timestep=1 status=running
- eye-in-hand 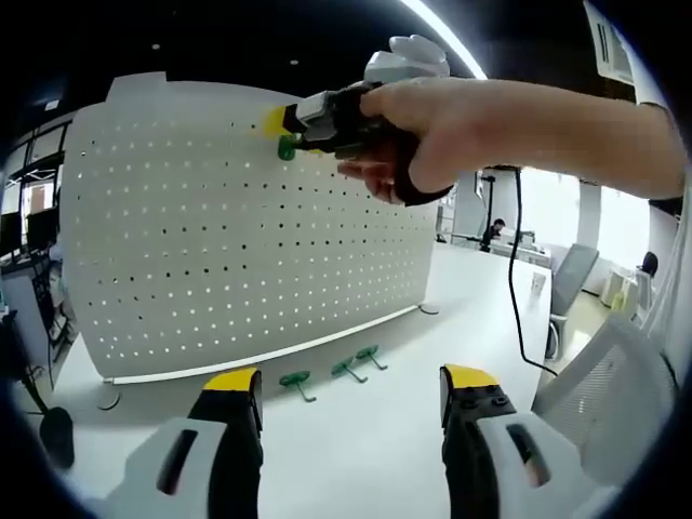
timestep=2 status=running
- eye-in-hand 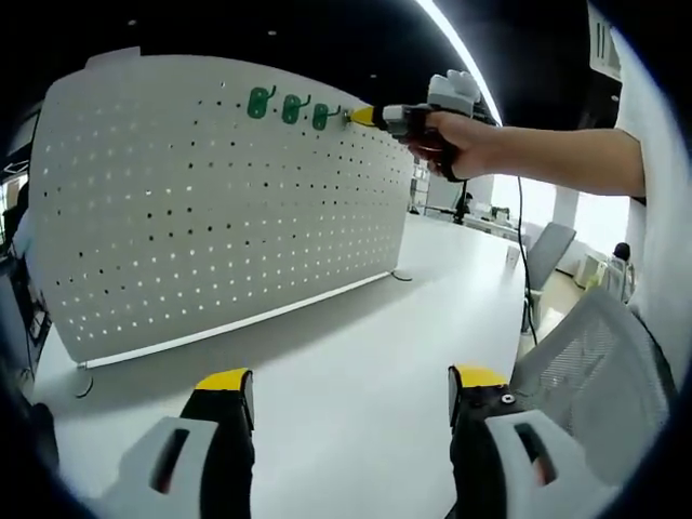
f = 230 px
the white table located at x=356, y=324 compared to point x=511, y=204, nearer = white table located at x=356, y=324
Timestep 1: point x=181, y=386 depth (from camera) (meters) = 0.218
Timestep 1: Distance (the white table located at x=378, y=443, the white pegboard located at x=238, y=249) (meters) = 0.286
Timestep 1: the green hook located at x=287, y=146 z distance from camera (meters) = 0.265
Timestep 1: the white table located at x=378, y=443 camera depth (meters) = 0.193
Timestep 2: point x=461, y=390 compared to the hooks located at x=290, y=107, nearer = point x=461, y=390
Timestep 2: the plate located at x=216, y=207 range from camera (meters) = 0.237
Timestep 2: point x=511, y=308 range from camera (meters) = 0.453
